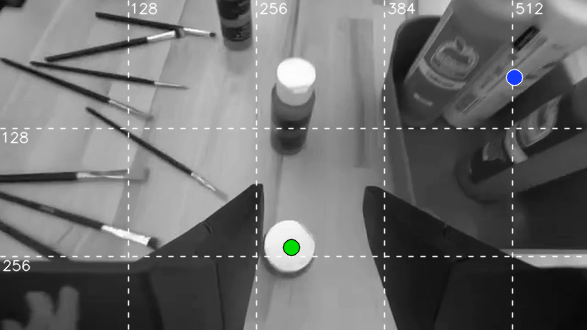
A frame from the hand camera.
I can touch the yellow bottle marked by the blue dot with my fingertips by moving 17 centimeters right, 4 centimeters up and 15 centimeters forward.
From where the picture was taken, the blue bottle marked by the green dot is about 16 centimeters away.
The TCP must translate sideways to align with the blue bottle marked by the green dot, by 1 centimeter left.
